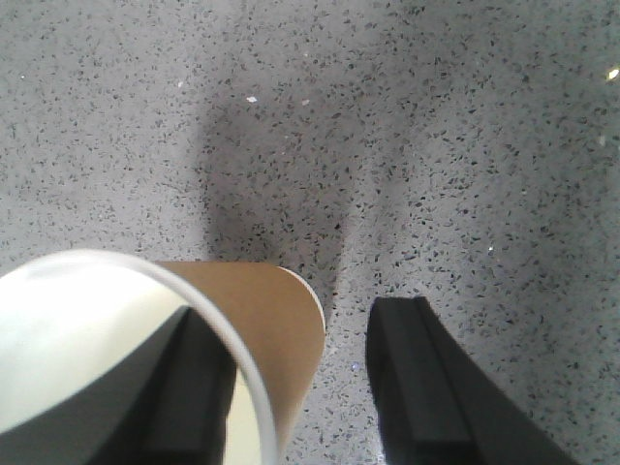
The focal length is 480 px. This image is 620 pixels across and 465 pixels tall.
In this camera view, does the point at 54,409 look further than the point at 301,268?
No

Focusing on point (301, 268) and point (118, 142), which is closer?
point (301, 268)

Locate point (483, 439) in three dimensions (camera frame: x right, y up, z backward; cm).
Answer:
(2.5, -3.1, -6.7)

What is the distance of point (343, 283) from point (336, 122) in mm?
77

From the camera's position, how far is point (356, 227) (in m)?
0.229

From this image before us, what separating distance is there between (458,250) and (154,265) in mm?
151

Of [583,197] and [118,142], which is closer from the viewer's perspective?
[583,197]

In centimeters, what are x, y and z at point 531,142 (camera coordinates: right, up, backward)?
(10.1, 3.1, -21.2)

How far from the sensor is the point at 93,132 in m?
0.264

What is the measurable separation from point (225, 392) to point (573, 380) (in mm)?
180

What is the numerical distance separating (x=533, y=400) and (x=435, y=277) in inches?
2.53

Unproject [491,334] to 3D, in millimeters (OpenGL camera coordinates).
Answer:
(84, -53, -213)

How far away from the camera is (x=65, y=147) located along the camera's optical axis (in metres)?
0.268

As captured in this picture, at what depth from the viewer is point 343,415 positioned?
0.744ft

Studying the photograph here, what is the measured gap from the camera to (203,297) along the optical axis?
98 mm

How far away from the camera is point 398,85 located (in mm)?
227

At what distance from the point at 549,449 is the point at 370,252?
16.1 centimetres

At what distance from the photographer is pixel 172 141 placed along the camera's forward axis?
0.253 metres

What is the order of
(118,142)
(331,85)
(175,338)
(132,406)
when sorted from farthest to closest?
(118,142) → (331,85) → (175,338) → (132,406)

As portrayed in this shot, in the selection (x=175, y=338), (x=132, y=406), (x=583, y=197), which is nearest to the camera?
(x=132, y=406)

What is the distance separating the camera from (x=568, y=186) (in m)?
0.208

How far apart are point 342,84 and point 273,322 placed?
0.465ft

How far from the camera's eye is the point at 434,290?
8.62 inches
